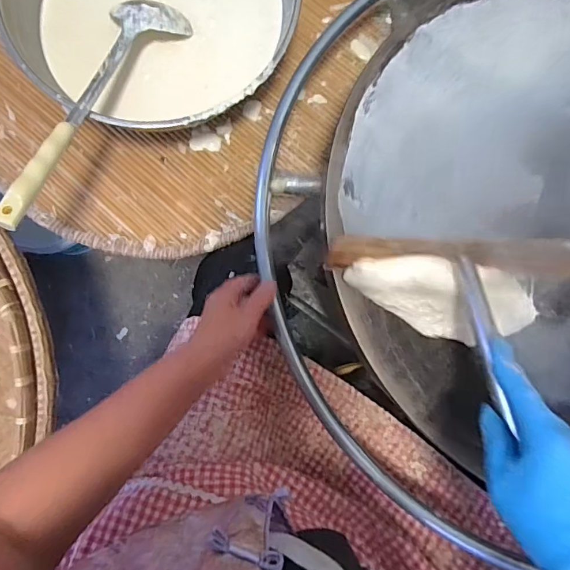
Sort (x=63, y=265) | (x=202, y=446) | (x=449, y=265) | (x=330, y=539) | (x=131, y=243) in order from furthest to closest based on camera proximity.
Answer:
(x=63, y=265) > (x=131, y=243) > (x=202, y=446) > (x=449, y=265) > (x=330, y=539)

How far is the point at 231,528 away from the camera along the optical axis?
26.6cm

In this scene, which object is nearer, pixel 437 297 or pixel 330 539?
pixel 330 539

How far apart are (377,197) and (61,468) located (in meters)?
0.373

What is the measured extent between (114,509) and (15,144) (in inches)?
18.71

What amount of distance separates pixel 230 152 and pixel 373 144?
21.0 cm

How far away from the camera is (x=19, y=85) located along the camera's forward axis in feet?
1.851

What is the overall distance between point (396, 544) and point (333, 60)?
591 millimetres

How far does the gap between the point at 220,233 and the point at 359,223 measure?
19.9 cm

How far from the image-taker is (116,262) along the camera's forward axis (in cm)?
97.2

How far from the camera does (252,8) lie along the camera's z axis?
550 mm

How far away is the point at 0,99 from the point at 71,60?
0.427ft

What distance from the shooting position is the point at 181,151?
584 millimetres

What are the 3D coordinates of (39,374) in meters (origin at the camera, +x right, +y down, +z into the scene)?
(-0.320, 0.116, 0.553)

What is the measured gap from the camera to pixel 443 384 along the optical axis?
45.8cm

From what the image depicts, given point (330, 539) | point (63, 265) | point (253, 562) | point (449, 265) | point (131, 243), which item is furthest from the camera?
point (63, 265)

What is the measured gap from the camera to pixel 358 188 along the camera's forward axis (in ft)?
1.515

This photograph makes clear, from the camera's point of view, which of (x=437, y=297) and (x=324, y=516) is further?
(x=324, y=516)

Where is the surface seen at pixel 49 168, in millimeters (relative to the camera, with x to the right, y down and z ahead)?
(-232, -115, 404)

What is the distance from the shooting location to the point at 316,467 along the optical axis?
0.579 metres

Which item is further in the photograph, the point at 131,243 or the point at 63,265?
the point at 63,265

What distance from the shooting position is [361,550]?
498 millimetres

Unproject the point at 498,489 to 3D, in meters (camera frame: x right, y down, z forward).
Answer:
(0.139, 0.134, 0.333)
